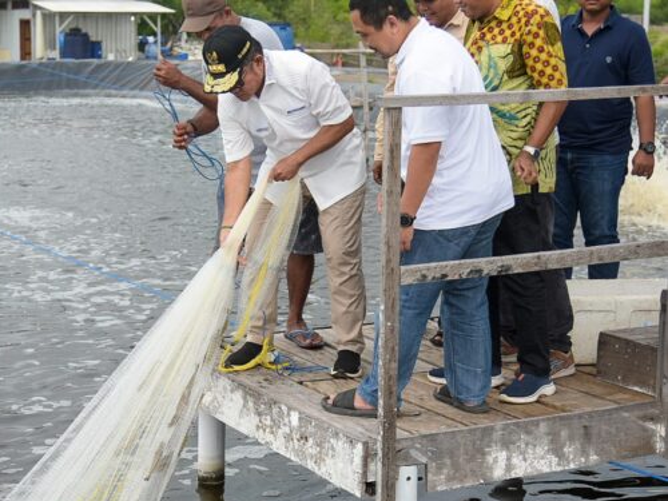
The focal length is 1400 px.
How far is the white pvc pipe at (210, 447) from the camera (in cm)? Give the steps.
Endpoints: (210, 415), (210, 484)
Real size ≈ 34.0 cm
Size in the image = 484 - 415 = 69 px
Depth = focal length · real size / size in the image = 1400 · 34.0 / 69 = 689.9 cm
